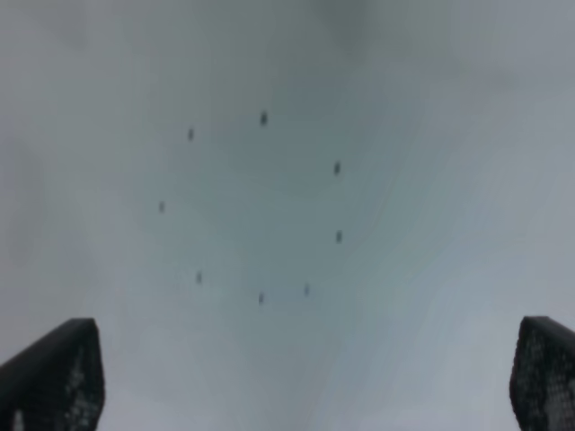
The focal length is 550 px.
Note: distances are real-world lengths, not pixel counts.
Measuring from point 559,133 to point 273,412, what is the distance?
18.8cm

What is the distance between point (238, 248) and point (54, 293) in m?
0.093

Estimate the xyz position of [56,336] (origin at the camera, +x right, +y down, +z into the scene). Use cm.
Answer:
(-4.3, 2.2, 10.2)

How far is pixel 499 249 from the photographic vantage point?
0.249 meters

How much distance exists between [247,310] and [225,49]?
0.120 metres

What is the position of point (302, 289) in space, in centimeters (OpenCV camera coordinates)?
(0.6, 3.5, 25.9)

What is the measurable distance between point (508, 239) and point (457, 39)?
3.56 inches

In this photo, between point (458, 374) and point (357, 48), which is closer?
point (357, 48)

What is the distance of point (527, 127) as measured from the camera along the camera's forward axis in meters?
0.233

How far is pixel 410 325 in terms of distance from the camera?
263 millimetres

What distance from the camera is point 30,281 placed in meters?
0.264

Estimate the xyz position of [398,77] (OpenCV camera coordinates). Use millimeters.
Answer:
(45, -58, 229)

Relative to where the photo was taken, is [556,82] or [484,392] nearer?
[556,82]

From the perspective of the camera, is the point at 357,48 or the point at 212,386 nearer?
the point at 357,48

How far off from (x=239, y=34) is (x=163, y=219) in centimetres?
8.9

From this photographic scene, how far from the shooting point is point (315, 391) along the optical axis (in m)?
0.276

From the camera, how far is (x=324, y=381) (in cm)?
27.4

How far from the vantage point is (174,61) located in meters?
0.231

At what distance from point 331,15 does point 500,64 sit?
72 mm

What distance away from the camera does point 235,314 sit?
0.265 meters

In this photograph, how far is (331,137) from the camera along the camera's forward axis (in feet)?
0.778
